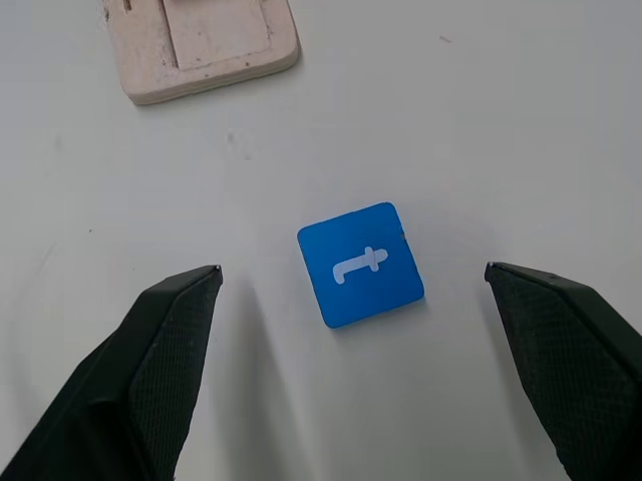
The distance from the camera to the spot at [437, 338] is 12 centimetres.
From the viewpoint of this photo, the spot at [341, 258] is 12 centimetres away.
From the viewpoint of this photo, the spot at [447, 404] is 12 centimetres away.
A straight line from the spot at [447, 404] to the spot at [341, 258] would be 5 centimetres long.
The camera's distance to the spot at [213, 140] is greater than its distance to the spot at [462, 359] by 2 centimetres.
